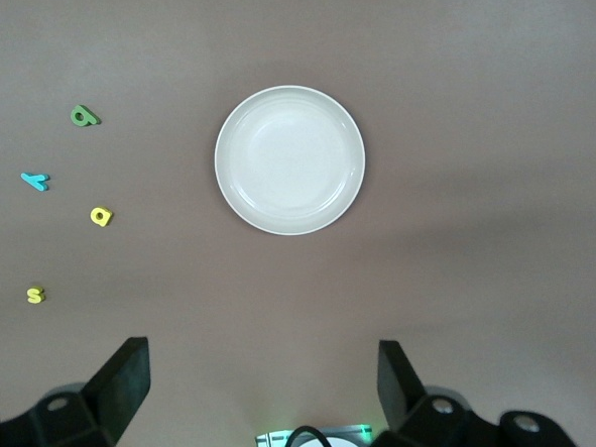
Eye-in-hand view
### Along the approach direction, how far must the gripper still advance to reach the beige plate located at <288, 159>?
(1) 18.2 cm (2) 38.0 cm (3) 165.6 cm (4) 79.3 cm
2

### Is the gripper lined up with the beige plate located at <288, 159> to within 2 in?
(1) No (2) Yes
1

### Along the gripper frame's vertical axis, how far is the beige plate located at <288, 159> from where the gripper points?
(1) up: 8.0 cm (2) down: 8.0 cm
1

